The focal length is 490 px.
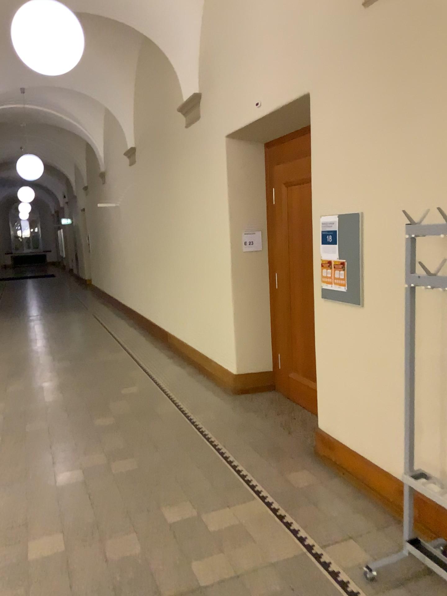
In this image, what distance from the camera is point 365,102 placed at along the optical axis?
292cm

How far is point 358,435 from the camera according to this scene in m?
3.31

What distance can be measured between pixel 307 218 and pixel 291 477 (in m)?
2.19

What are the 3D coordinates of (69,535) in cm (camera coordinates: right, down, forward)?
(-90, 143, 290)

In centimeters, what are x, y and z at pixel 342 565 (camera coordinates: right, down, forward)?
(62, 141, 254)

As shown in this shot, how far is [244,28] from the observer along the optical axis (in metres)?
4.43

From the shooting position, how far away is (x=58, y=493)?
3.37m

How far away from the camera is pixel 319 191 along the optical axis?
340cm

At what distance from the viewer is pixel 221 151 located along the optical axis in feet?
16.2

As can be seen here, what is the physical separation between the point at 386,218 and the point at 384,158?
0.34m

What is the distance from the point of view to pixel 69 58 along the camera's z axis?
3.47m

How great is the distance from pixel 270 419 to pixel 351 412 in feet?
4.36

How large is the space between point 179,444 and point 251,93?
121 inches

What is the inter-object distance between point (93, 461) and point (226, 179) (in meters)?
2.85

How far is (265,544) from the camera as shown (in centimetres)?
275

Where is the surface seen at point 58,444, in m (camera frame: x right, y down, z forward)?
(-1.39, 1.29, 4.17)

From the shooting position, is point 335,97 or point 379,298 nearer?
point 379,298

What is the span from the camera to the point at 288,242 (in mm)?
4770

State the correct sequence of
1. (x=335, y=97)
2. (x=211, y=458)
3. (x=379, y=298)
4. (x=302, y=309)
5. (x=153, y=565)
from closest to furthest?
(x=153, y=565) → (x=379, y=298) → (x=335, y=97) → (x=211, y=458) → (x=302, y=309)

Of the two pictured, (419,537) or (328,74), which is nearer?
(419,537)

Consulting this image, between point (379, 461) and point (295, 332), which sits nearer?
point (379, 461)

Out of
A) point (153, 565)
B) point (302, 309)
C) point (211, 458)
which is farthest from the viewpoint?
point (302, 309)

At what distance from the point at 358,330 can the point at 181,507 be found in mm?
1610
